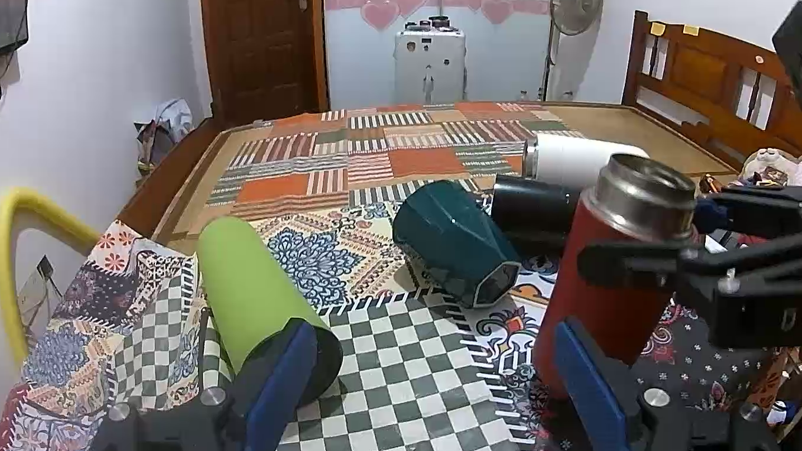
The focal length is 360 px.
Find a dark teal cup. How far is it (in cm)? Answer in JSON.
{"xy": [455, 247], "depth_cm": 25.4}
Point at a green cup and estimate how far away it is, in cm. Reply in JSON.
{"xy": [258, 294], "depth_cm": 19.6}
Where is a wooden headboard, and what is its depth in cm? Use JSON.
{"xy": [707, 82], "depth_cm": 112.8}
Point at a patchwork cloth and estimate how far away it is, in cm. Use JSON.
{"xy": [411, 437], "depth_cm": 18.3}
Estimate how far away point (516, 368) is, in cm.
22.4
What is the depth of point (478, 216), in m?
0.269
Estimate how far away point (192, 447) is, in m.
0.054
